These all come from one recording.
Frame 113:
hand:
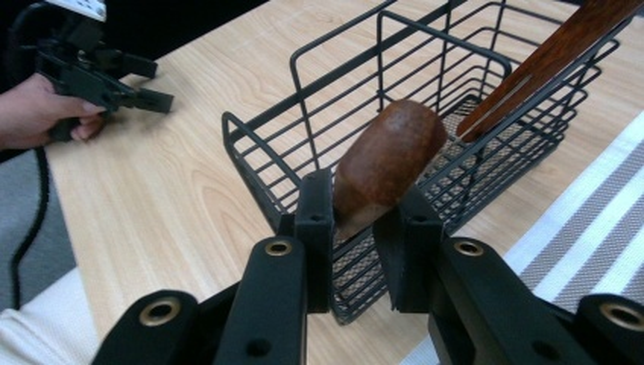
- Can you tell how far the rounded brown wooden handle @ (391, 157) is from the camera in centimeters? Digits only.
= 6.7
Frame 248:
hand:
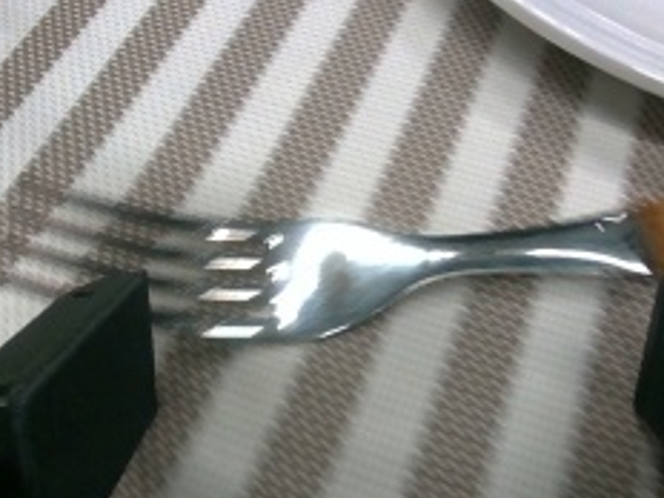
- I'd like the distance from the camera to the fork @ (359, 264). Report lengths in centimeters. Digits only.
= 11.4
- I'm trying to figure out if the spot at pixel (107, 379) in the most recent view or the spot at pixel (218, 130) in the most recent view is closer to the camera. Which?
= spot at pixel (107, 379) in the most recent view
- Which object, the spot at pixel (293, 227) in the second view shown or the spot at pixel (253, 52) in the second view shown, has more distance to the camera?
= spot at pixel (253, 52) in the second view shown
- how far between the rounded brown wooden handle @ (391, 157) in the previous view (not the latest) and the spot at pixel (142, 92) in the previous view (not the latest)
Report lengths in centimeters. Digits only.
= 38.2
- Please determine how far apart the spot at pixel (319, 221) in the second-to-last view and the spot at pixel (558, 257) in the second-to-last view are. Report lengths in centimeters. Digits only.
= 22.2
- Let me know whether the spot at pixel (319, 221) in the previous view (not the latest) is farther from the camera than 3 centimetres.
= Yes
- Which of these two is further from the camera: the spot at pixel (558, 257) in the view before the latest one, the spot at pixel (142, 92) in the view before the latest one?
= spot at pixel (142, 92) in the view before the latest one
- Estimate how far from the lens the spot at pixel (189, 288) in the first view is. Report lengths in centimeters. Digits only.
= 25.7
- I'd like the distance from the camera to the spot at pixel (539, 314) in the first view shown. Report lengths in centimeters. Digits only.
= 5.2
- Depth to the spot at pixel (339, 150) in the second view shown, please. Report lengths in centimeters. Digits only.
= 12.8
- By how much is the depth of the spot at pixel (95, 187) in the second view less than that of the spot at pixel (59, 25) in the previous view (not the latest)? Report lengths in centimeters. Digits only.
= 21.4
